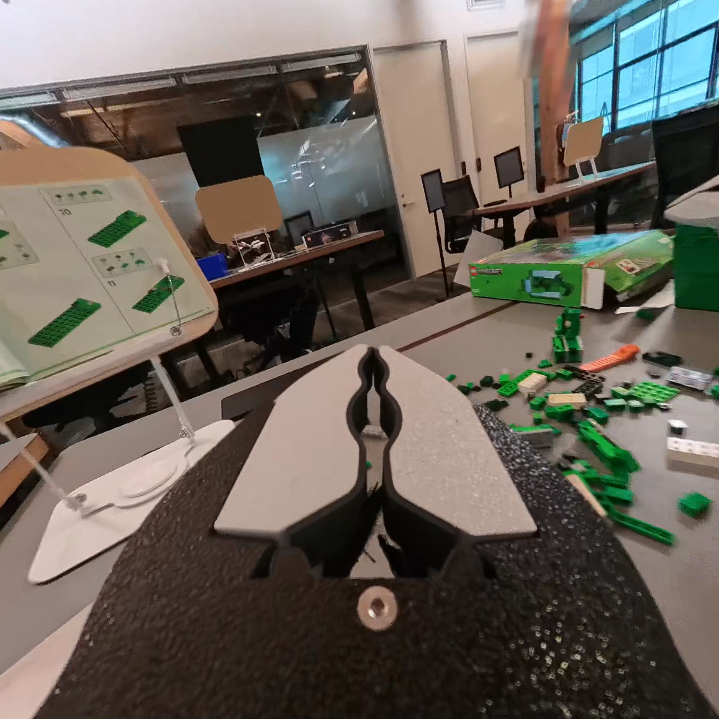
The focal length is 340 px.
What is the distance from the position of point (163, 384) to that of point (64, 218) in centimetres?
20.1

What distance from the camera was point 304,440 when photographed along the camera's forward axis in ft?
0.28

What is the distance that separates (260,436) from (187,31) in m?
4.31

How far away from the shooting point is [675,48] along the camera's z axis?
407.3 centimetres

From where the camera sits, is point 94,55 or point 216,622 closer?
point 216,622

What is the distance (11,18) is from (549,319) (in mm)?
4280

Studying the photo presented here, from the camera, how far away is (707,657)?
0.15 m

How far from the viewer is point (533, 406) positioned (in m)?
0.36

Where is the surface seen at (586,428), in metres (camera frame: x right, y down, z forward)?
(0.206, 0.063, 0.294)

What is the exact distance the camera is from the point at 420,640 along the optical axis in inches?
1.75

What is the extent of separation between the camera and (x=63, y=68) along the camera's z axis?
9.349ft

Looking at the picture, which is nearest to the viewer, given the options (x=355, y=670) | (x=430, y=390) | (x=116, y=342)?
(x=355, y=670)

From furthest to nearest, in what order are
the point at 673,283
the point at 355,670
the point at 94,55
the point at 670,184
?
the point at 94,55 → the point at 670,184 → the point at 673,283 → the point at 355,670

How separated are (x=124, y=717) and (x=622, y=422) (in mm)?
388

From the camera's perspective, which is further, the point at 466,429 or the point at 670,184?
the point at 670,184

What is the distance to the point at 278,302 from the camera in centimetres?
182.5

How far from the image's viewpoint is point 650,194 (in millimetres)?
3842

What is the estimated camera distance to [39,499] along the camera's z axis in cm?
47.0

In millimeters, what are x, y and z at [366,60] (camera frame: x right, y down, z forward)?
(88, -3100, 3660)

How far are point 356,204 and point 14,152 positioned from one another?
13.080 feet

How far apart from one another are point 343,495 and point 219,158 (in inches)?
67.83

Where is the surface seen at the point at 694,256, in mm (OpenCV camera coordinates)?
(448, -136, 437)

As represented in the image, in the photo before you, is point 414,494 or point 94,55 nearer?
point 414,494
